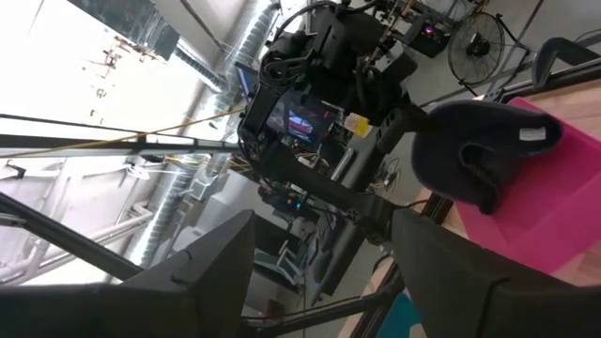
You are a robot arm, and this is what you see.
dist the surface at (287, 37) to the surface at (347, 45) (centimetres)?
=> 11.5
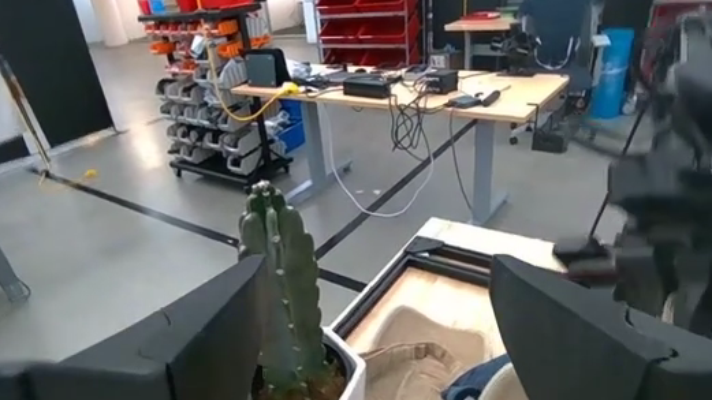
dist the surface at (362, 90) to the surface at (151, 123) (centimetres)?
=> 358.2
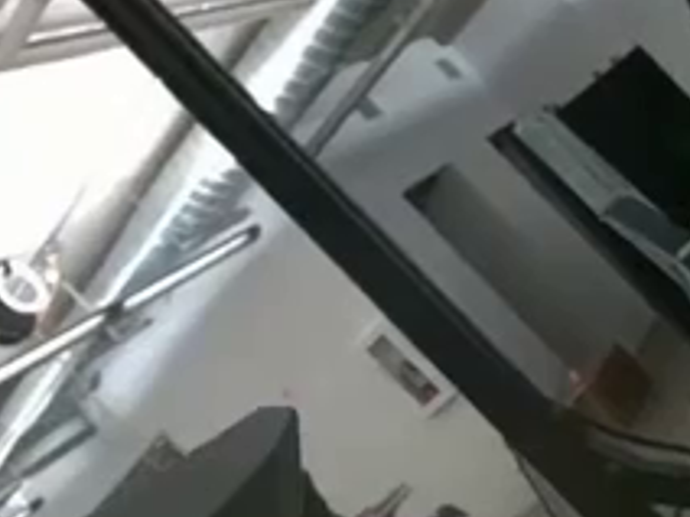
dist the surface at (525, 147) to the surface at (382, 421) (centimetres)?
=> 148.3
